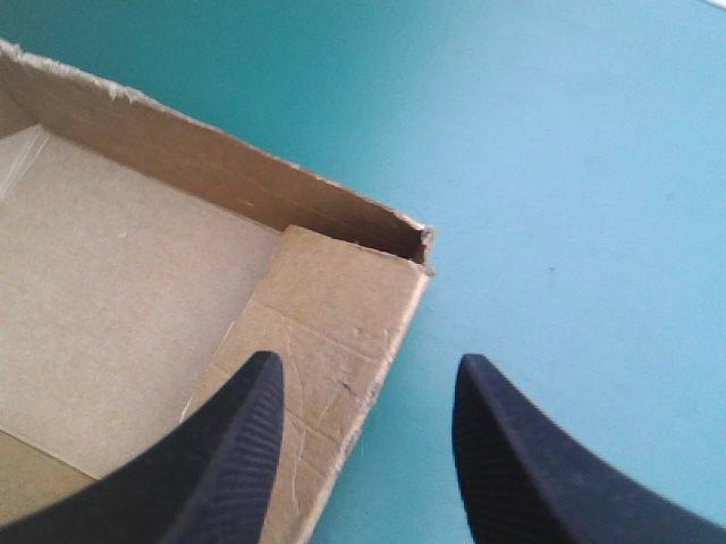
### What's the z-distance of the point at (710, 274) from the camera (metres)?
0.334 metres

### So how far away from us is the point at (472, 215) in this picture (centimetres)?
35.1 centimetres

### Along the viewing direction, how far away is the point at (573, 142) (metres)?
0.356 metres

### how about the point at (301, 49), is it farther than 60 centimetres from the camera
No

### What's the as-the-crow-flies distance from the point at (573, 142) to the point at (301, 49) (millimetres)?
188 millimetres

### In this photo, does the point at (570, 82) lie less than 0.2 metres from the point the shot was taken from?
No

